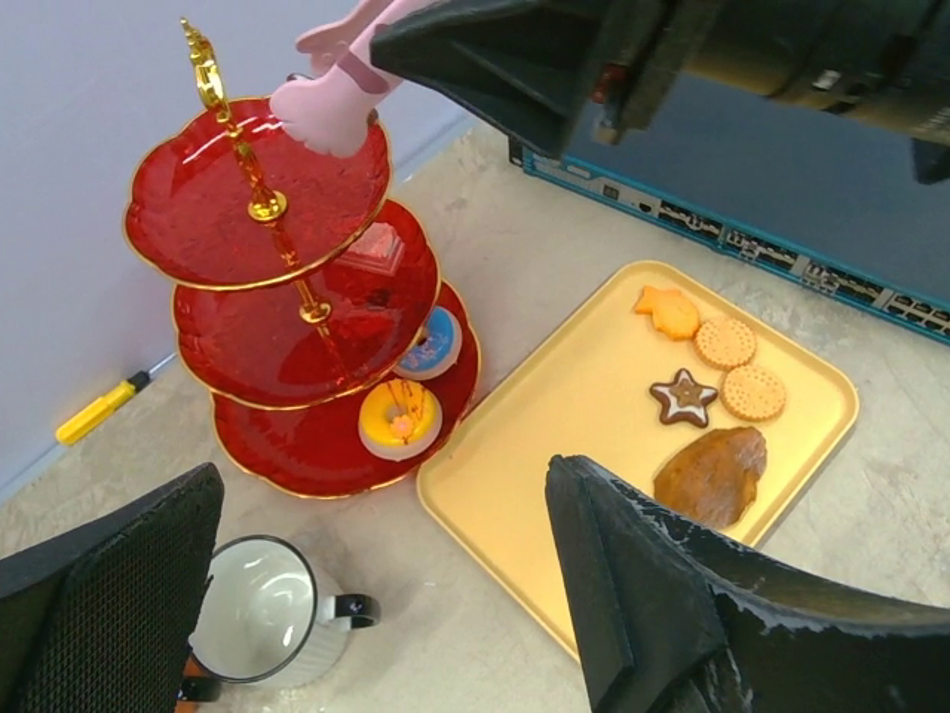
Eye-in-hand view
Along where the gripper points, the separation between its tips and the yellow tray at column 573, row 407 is 9.7in.
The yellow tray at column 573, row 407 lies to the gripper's right.
